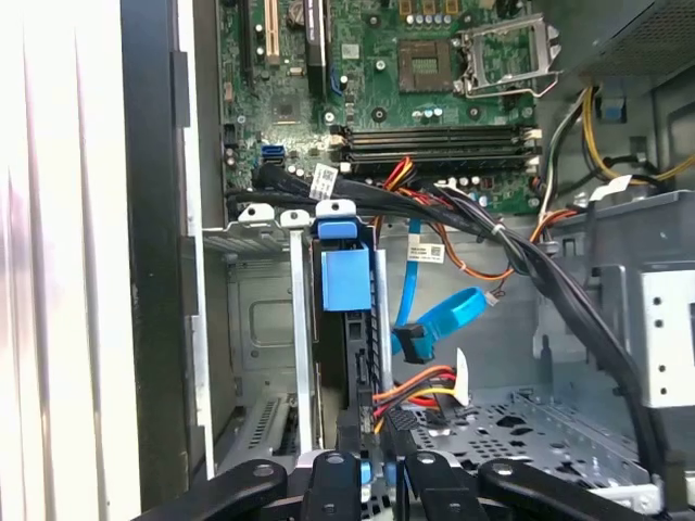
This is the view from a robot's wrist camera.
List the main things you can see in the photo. Circuit board, cables, metal case, blue latch, black gripper
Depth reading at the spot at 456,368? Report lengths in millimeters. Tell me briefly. Roughly 202 mm from the viewpoint.
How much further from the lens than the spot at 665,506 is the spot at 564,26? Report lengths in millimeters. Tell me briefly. Just about 123 mm.
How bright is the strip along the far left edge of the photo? Very bright, nearly white
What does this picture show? A black gripper reaches into an open metal computer case containing a green circuit board, bundled wires and blue parts.
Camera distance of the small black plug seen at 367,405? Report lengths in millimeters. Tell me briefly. Its depth is about 186 mm.
